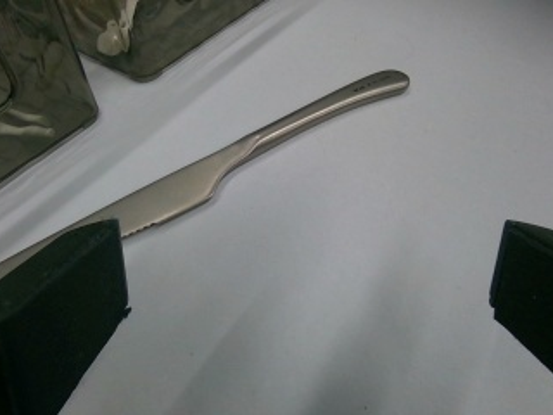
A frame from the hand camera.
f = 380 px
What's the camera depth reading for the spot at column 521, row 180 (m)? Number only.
0.181
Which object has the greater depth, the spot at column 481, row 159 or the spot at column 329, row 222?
spot at column 481, row 159
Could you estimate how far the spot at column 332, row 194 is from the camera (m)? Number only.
0.171
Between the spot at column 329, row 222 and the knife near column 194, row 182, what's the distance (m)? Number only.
0.063
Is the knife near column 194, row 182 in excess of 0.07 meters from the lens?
yes
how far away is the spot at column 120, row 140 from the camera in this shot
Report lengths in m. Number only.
0.187
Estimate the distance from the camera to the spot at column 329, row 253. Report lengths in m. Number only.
0.154
